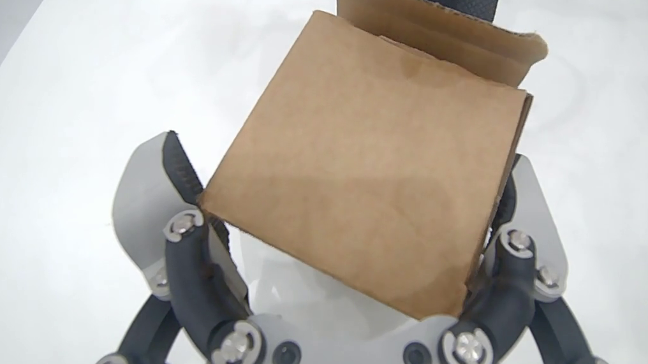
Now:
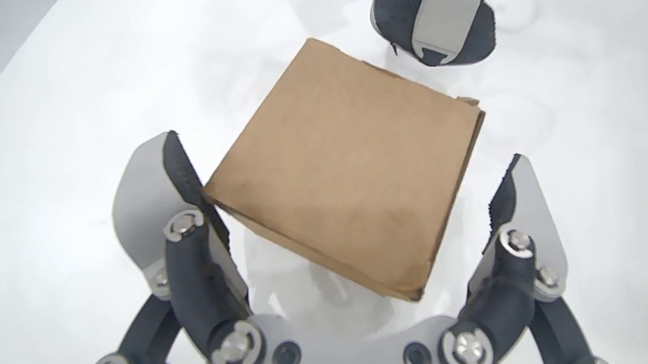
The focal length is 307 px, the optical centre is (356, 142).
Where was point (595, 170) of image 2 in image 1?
[635, 152]
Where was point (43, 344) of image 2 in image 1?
[53, 344]
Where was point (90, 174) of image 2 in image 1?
[91, 168]
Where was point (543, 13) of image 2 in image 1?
out of view
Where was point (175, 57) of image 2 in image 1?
[173, 41]
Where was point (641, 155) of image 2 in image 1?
out of view
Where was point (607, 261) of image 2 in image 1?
[647, 253]
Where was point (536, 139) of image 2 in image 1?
[569, 118]
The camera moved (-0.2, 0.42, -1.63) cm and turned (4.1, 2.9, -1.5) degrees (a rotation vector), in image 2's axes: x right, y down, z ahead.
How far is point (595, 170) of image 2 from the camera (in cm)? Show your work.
Same point in image 1: (635, 152)
Lens distortion: too large to triangulate
Depth ≈ 20.3 cm
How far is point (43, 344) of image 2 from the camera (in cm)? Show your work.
Same point in image 1: (53, 344)
Lens distortion: too large to triangulate
Depth ≈ 13.9 cm
